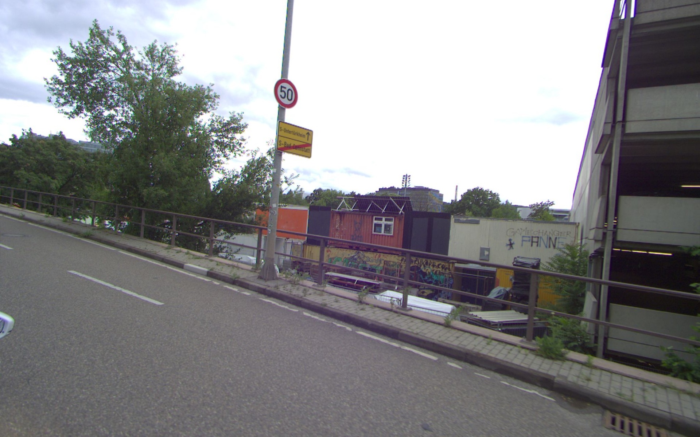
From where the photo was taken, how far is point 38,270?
6707mm

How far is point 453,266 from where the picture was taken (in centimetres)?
2281

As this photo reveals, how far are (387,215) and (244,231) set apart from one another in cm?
1183

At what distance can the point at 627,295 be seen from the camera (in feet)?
63.1

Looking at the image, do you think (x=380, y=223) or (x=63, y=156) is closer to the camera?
(x=380, y=223)

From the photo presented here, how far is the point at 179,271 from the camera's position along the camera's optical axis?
8.41m

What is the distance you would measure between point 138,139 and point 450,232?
1751 centimetres

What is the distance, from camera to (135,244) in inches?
442

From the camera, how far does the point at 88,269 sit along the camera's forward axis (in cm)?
748

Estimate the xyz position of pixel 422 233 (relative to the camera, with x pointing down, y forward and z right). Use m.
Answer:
(0.31, 23.90, 4.67)

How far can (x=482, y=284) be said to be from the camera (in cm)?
2418

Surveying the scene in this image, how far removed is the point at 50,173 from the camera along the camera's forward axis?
28.9m

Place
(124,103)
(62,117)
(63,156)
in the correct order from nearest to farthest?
(62,117), (124,103), (63,156)

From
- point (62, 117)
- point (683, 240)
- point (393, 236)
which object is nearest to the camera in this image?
point (683, 240)

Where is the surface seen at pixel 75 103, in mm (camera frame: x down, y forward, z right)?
(-4695, 14053, -10782)

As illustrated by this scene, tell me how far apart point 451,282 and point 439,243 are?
2492mm

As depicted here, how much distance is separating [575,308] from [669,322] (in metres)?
4.41

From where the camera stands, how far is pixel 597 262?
1225 cm

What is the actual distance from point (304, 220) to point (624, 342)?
22.5 m

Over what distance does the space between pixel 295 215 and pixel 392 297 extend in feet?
55.3

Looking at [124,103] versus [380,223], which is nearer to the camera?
[124,103]

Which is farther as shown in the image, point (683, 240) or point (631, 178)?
point (631, 178)

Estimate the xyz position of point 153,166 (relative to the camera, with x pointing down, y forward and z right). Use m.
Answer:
(-2.03, 12.32, -6.79)
